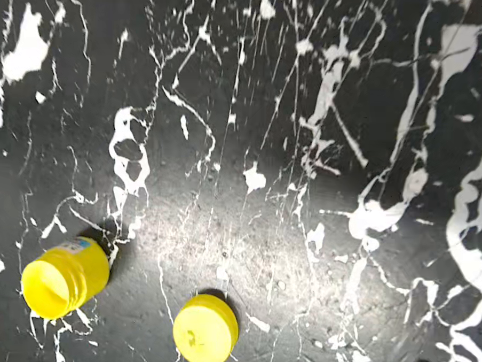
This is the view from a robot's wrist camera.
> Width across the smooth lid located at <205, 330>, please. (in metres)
around 0.04 metres
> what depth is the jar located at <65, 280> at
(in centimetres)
around 18 centimetres
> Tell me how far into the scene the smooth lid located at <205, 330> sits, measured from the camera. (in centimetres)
around 19 centimetres
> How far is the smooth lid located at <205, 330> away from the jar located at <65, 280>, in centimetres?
around 7 centimetres
